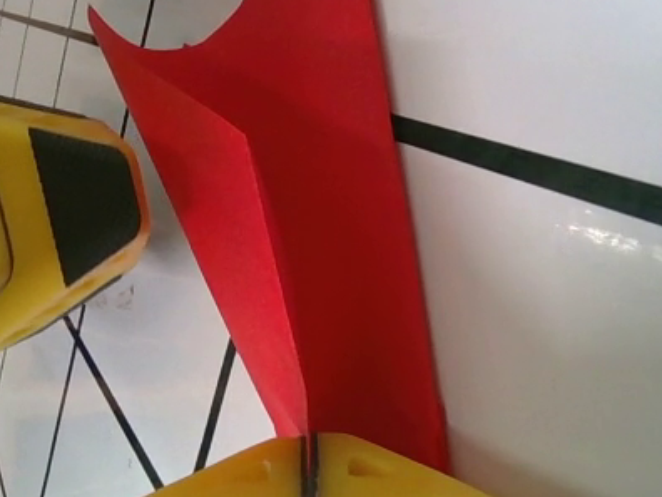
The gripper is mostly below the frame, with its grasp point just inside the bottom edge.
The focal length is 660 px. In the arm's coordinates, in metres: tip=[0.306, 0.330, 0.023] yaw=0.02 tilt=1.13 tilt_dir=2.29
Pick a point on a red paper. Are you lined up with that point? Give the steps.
Red paper: pixel (261, 121)
Where the gripper would land if lowered vertically: (384, 469)
Gap right in the picture ~ -0.021 m
Gap up in the picture ~ 0.064 m
Picture right, in the arm's axes = (cos(yaw), sin(yaw)) = (cos(0.02), sin(0.02)) = (1.000, 0.020)
Picture up, in the arm's axes = (-sin(yaw), cos(yaw)) = (-0.020, 1.000)
Move = gap right * picture right + gap up * picture up = -0.021 * (1.000, 0.020) + 0.064 * (-0.020, 1.000) = (-0.022, 0.064) m
Target = tip + move = (0.306, 0.330) + (-0.022, 0.064) = (0.284, 0.394) m
Length of the move = sqrt((-0.022)**2 + 0.064**2) = 0.068 m
Lined up (within 0.02 m)? 0.068 >= 0.02, so no
